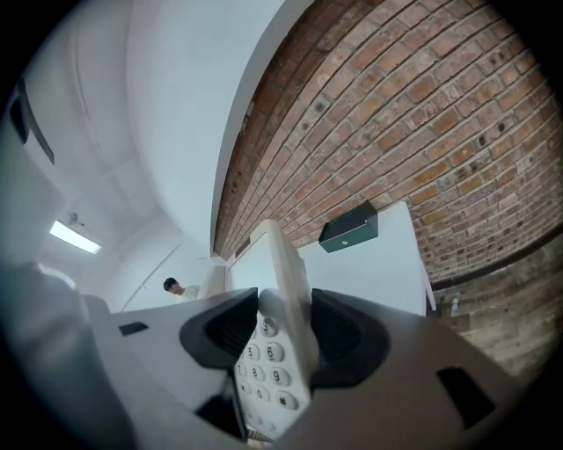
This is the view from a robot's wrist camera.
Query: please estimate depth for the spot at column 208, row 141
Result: about 51.2 centimetres
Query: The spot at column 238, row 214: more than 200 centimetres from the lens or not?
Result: no
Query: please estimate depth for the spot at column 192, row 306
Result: about 6.6 centimetres
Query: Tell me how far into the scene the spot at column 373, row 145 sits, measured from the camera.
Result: about 35.6 centimetres
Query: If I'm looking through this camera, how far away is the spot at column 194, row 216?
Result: about 133.9 centimetres
